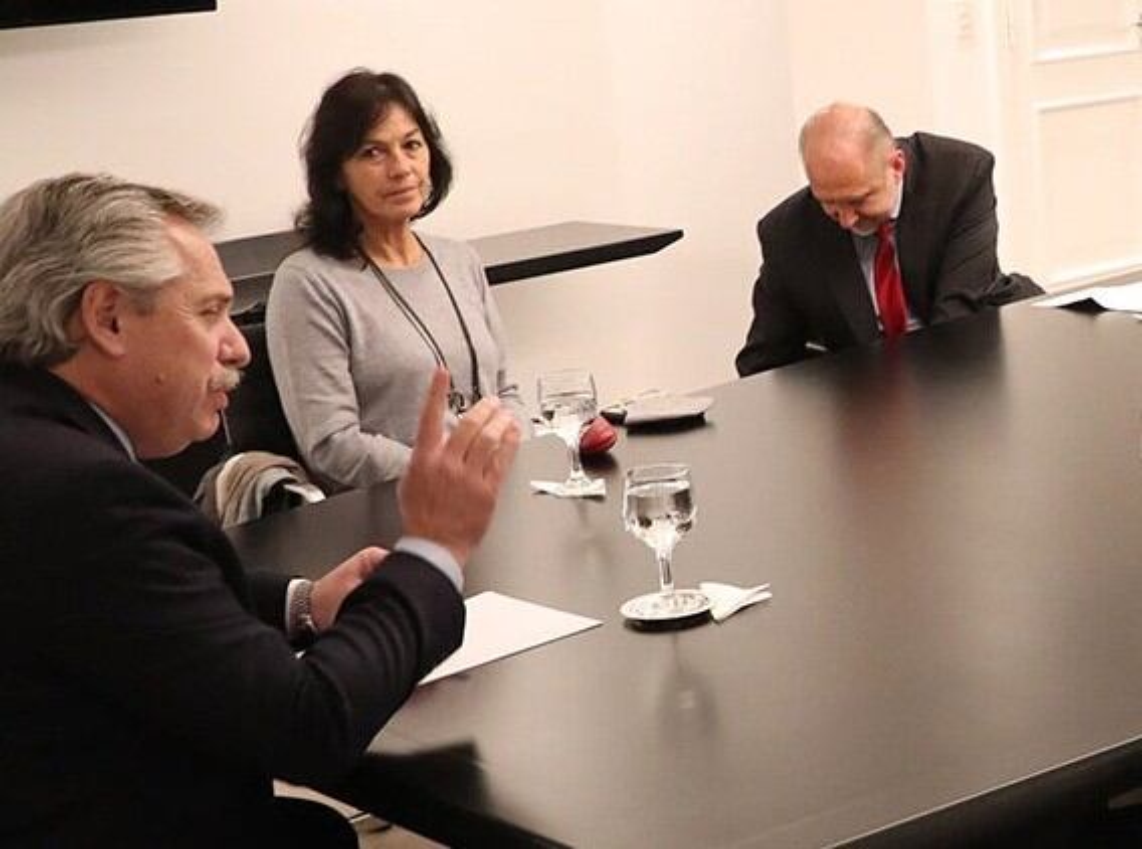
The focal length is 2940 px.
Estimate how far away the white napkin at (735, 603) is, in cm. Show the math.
Opposite edges: (709, 611), (770, 585)
True size ~ 7.3 cm
Apparent size = sqrt((770 - 709)**2 + (611 - 585)**2) = 66 px
Depth = focal length * true size / apparent size = 2940 * 7.3 / 66 = 325.2 cm
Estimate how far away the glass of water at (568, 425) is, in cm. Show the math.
Opposite edges: (568, 369), (568, 498)
True size ~ 17.2 cm
Apparent size = 498 - 369 = 129 px
Depth = focal length * true size / apparent size = 2940 * 17.2 / 129 = 392.0 cm
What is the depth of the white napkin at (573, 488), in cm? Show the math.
Opposite edges: (530, 487), (607, 488)
True size ~ 10.2 cm
Apparent size = sqrt((607 - 530)**2 + (488 - 487)**2) = 77 px
Depth = focal length * true size / apparent size = 2940 * 10.2 / 77 = 389.5 cm
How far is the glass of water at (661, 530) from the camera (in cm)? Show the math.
Opposite edges: (665, 464), (665, 624)
True size ~ 17.8 cm
Apparent size = 624 - 464 = 160 px
Depth = focal length * true size / apparent size = 2940 * 17.8 / 160 = 327.1 cm
